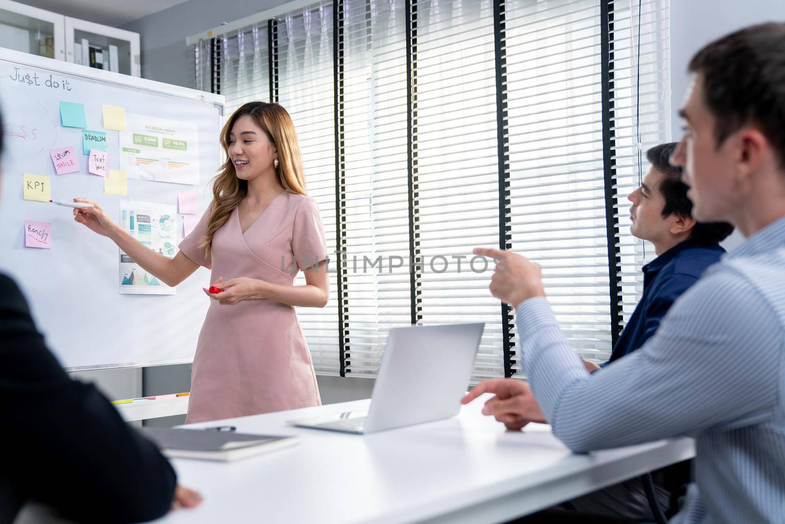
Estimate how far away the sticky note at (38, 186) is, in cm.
243.9
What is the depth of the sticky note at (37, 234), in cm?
243.0
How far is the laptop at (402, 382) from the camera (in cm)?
125.0
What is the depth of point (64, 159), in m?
2.516
